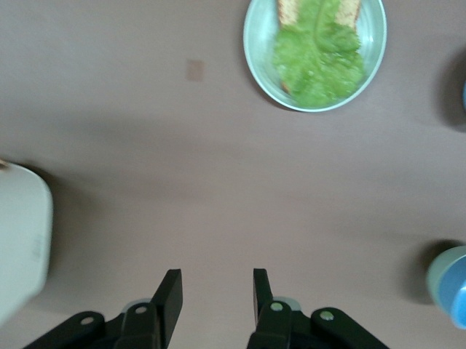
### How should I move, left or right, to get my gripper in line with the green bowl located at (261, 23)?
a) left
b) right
b

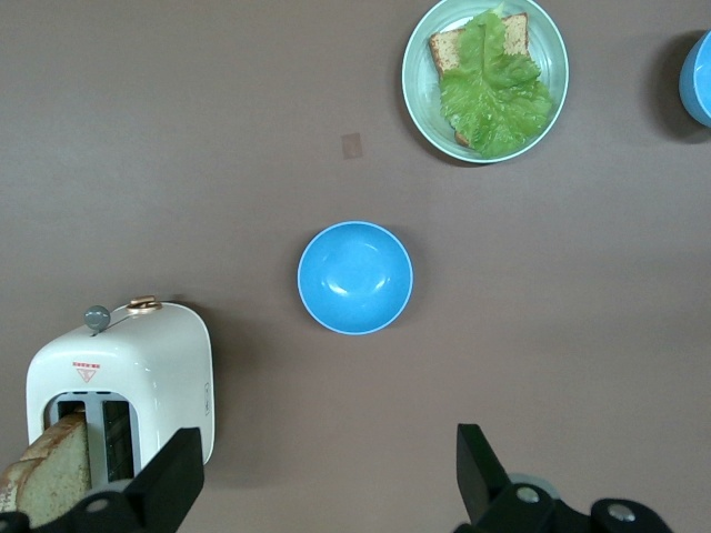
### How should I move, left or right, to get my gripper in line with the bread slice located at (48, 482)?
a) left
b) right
a

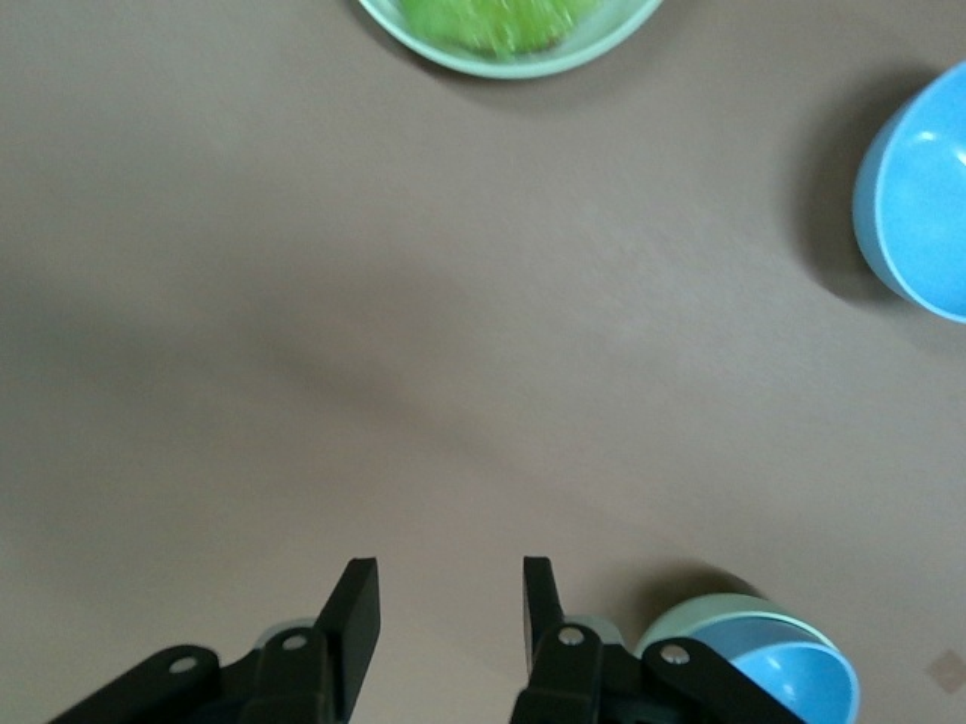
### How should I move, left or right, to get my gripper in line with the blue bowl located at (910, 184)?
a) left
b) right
b

